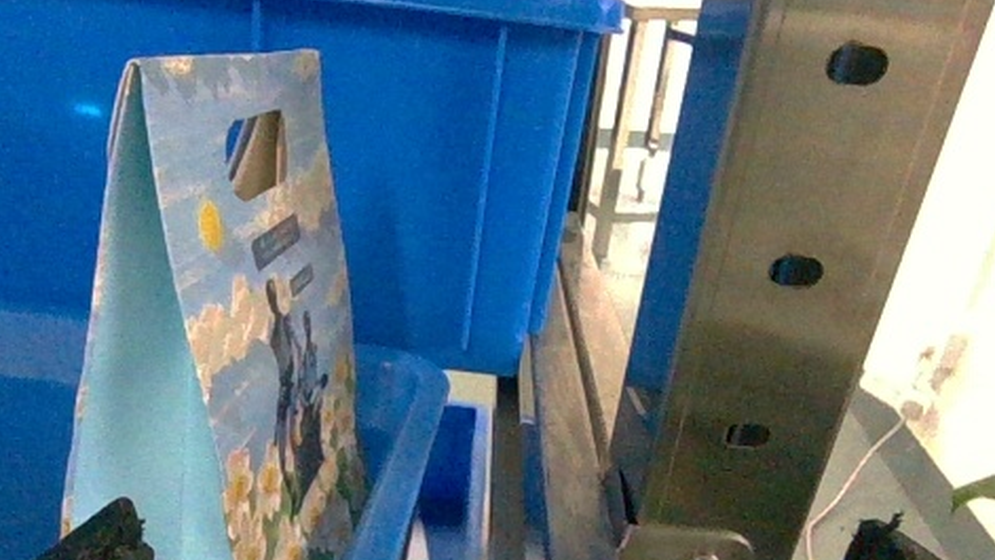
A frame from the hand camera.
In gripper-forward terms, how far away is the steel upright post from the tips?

approximately 10.9 centimeters

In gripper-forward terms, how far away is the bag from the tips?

approximately 7.4 centimeters

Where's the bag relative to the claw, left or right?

left

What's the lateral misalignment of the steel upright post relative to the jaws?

7.8 centimeters to the right

